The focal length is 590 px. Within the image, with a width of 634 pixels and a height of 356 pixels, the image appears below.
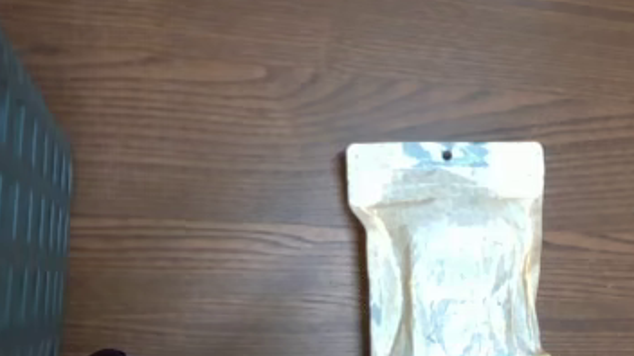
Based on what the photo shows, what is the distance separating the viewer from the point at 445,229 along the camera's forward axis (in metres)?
0.429

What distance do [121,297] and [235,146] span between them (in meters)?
0.131

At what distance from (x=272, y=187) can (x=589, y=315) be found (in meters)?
0.281

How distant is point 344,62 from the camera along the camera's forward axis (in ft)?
1.565

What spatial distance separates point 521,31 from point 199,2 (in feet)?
0.891

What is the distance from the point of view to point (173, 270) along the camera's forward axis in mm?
436

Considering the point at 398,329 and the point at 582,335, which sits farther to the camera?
the point at 582,335

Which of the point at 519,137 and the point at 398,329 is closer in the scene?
the point at 398,329

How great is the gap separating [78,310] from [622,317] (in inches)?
16.49

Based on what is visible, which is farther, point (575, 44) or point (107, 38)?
point (575, 44)

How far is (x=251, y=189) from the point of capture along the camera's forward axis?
0.451 meters

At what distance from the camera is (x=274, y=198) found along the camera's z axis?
0.452m

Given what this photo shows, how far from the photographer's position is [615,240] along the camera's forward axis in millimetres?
473

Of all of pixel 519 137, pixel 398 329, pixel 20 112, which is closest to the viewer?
pixel 20 112

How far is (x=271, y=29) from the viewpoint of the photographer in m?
0.476

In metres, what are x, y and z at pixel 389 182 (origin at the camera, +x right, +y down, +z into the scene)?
(0.056, 0.003, 0.442)

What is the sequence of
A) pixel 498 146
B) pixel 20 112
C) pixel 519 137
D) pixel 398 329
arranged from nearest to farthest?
pixel 20 112, pixel 398 329, pixel 498 146, pixel 519 137

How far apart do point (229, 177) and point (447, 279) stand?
17.8 cm

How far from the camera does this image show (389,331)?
415 mm

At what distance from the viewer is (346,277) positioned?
1.463 feet

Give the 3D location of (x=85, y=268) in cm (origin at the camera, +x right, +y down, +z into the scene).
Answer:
(-15.5, 6.2, 43.1)

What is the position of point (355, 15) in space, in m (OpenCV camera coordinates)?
(0.033, -0.135, 0.485)

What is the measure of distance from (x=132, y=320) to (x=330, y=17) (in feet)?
0.896
